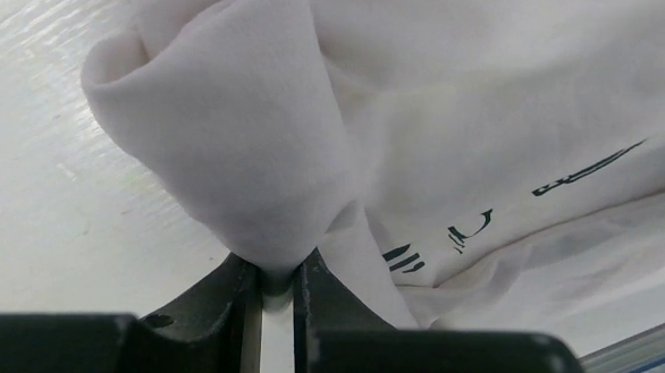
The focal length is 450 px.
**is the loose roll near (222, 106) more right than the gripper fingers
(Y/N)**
N

